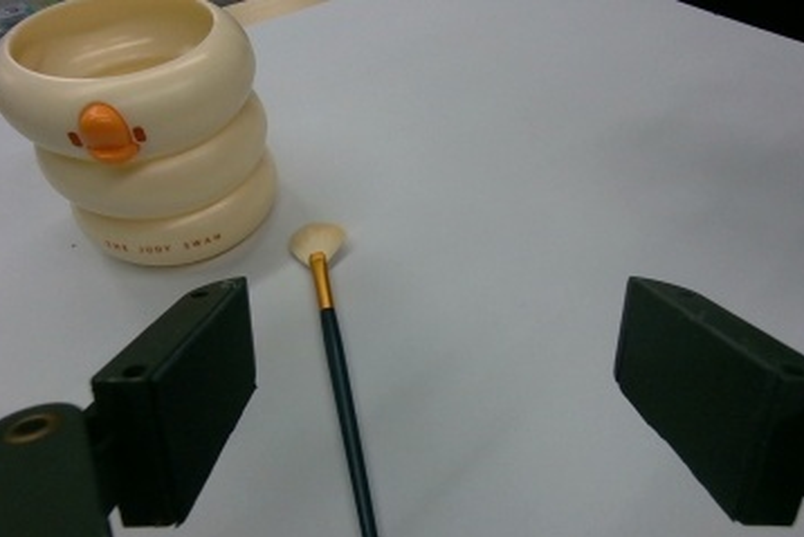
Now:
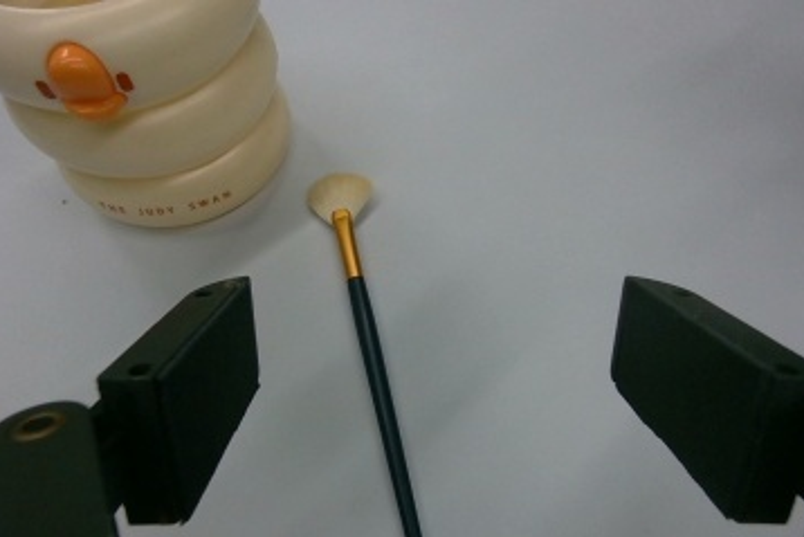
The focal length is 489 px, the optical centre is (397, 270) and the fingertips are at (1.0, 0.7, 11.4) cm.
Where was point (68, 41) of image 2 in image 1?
[98, 102]
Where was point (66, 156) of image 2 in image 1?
[80, 198]
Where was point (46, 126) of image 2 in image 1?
[67, 172]
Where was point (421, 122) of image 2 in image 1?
[393, 184]
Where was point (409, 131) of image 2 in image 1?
[382, 191]
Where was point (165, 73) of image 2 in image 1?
[173, 128]
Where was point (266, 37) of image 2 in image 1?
[257, 108]
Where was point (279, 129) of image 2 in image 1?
[266, 186]
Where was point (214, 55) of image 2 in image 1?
[214, 117]
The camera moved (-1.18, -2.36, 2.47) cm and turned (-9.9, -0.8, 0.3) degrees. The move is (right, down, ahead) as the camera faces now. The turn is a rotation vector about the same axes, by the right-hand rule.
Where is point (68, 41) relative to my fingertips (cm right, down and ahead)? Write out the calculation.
Same point in image 1: (98, 102)
Lens distortion: small
With the camera's turn undone = (98, 102) rotated by (9.9, 0.8, -0.3) degrees = (83, 4)
Parallax in y = 4 - 41 = -37 px
Pixels from centre = 4 - 270 = -266 px
Depth = (focal length * move down - pixels from centre * move ahead) / parallax = (489 * (-2.36) - (-266) * 2.47) / (-37) = (-1154.04 - (-657.02)) / (-37) = -497.02 / (-37) = 13.4 cm
Right of the camera: about -9.2 cm
Down from the camera: about -6.3 cm
Offset = (right, down, depth) - fingertips = (-9.2, -6.3, 13.4) - (1.0, 0.7, 11.4) = (-10.2, -7.0, 2.0) cm
Between the fingers? no
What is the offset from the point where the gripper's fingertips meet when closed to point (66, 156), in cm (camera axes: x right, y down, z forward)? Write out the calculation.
Same point in image 1: (80, 198)
Lens distortion: small
With the camera's turn undone = (80, 198) rotated by (9.9, 0.8, -0.3) degrees = (76, 111)
Parallax in y = 111 - 156 = -45 px
Pixels from centre = 111 - 270 = -159 px
Depth = (focal length * move down - pixels from centre * move ahead) / parallax = (489 * (-2.36) - (-159) * 2.47) / (-45) = (-1154.04 - (-392.73)) / (-45) = -761.31 / (-45) = 16.9 cm
Right of the camera: about -11.6 cm
Down from the camera: about -4.0 cm
Offset = (right, down, depth) - fingertips = (-11.6, -4.0, 16.9) - (1.0, 0.7, 11.4) = (-12.6, -4.7, 5.5) cm
Between the fingers? no
